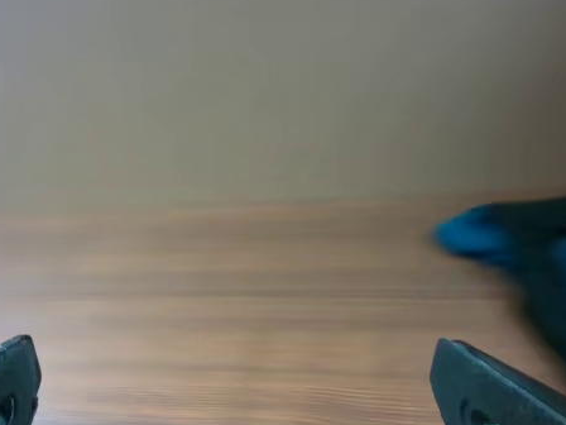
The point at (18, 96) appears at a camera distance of 55.4 cm.
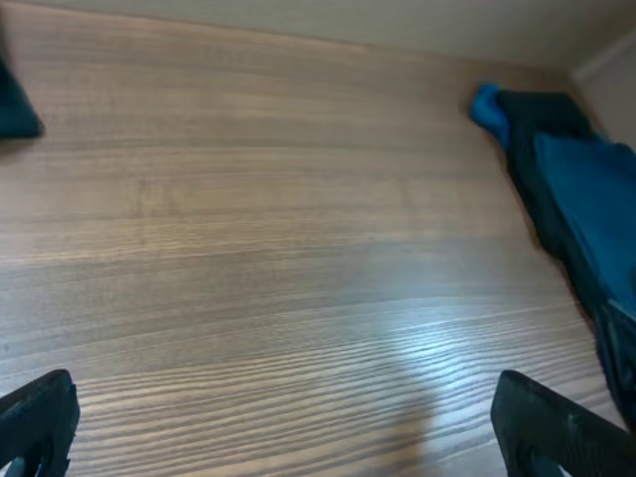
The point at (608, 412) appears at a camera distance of 60.1 cm.
